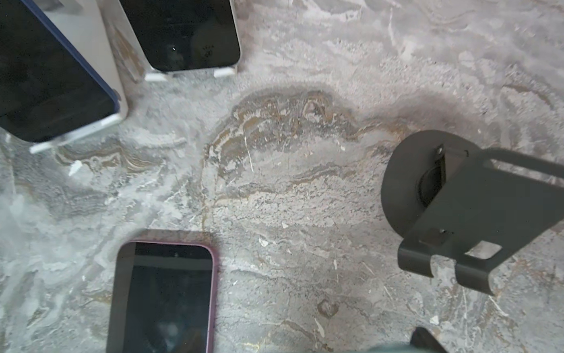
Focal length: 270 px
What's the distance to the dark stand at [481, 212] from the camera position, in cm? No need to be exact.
Looks like 12 centimeters.
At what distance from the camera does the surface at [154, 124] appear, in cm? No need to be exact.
It's roughly 22 centimeters from the lens.
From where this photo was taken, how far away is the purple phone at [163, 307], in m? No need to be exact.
0.19 meters or so.
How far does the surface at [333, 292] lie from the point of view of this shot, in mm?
Around 187 millimeters.
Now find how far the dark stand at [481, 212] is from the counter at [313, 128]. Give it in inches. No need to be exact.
Roughly 5 inches.
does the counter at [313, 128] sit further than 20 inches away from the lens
No
